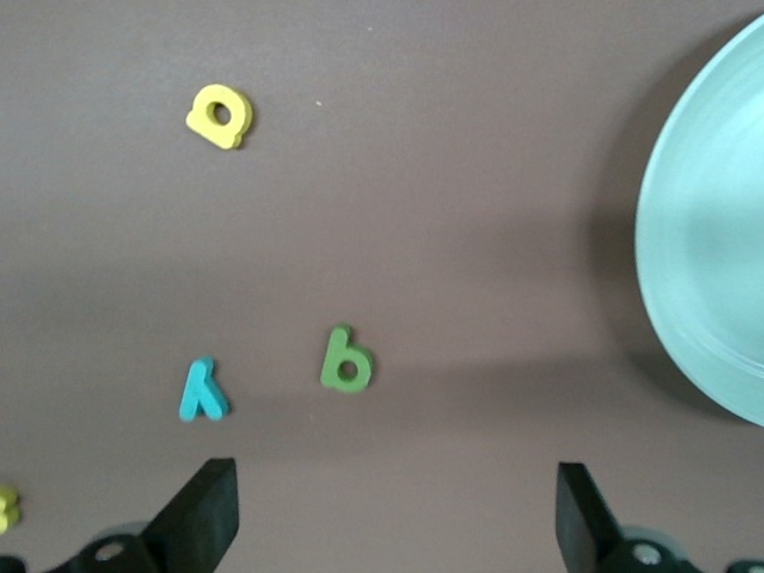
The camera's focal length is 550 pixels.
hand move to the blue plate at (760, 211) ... 15.8 cm to the right, 8.0 cm up, 8.9 cm forward.
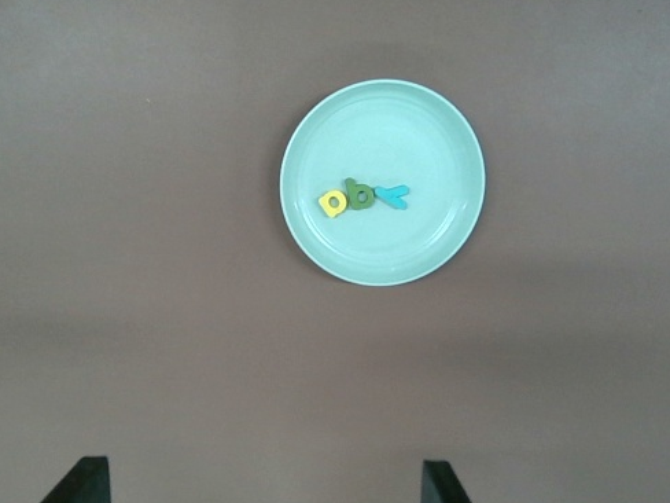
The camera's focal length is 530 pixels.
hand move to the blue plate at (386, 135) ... 9.4 cm to the right, 15.8 cm up, 37.8 cm forward.
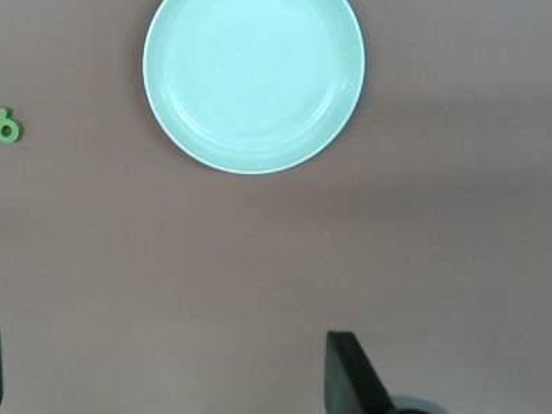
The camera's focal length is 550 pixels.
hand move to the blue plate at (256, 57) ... 6.2 cm to the right, 9.7 cm up, 36.3 cm forward.
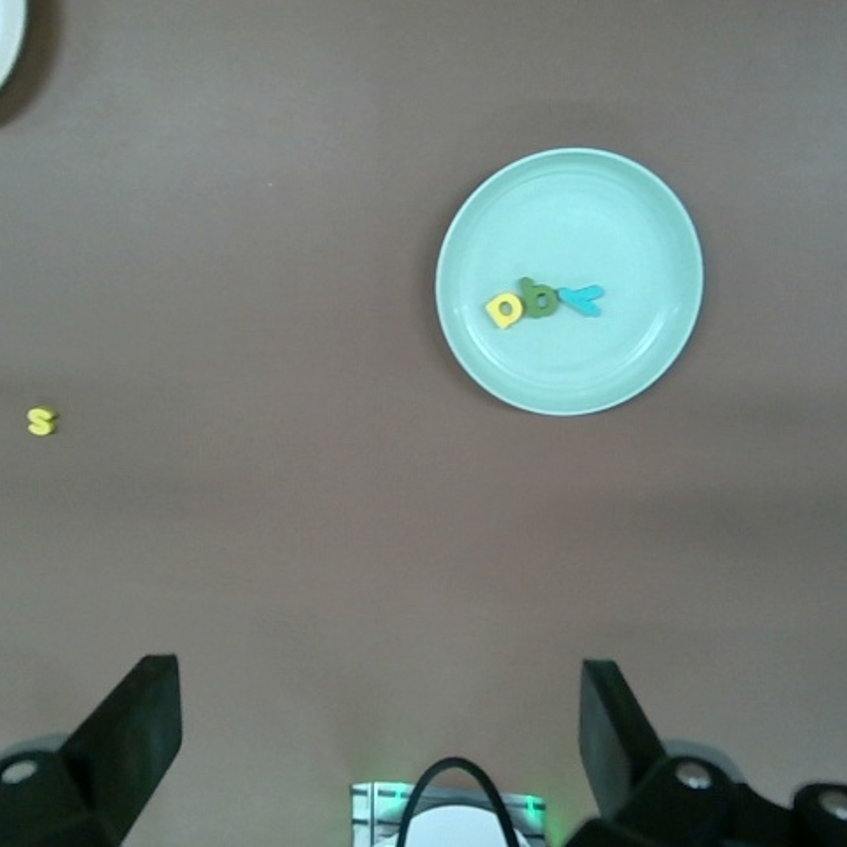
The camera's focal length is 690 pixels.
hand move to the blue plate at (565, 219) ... 11.7 cm to the right, 17.5 cm up, 37.8 cm forward.
